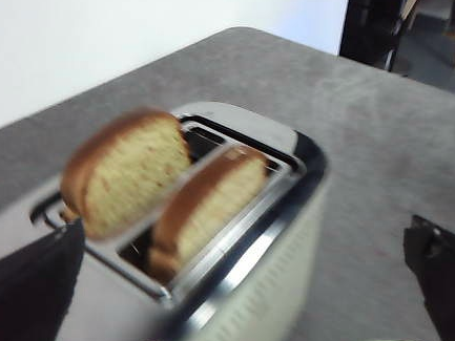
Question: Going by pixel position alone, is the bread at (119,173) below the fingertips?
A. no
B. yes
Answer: A. no

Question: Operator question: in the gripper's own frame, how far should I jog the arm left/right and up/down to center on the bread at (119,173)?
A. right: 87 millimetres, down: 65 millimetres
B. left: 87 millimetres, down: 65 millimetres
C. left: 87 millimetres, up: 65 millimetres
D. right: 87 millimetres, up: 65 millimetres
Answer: B. left: 87 millimetres, down: 65 millimetres

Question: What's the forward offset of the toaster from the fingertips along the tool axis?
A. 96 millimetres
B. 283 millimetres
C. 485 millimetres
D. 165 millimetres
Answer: A. 96 millimetres

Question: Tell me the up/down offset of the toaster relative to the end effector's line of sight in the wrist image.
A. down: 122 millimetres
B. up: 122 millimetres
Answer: A. down: 122 millimetres

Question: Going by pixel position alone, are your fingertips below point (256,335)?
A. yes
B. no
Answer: B. no

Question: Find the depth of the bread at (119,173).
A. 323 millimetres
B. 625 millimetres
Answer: A. 323 millimetres

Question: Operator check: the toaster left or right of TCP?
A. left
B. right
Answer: A. left

